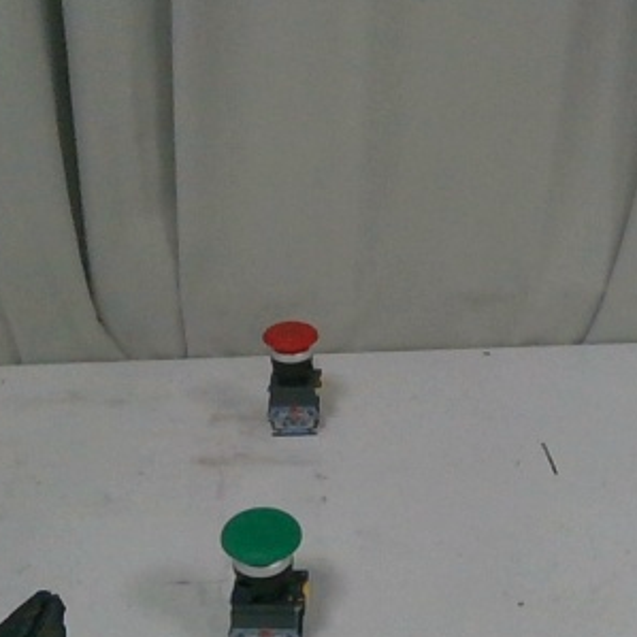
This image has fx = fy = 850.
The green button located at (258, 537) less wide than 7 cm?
Yep

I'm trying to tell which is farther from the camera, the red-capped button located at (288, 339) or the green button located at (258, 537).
The red-capped button, by depth.

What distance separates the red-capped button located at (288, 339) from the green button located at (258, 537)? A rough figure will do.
It comes to 0.21 m.

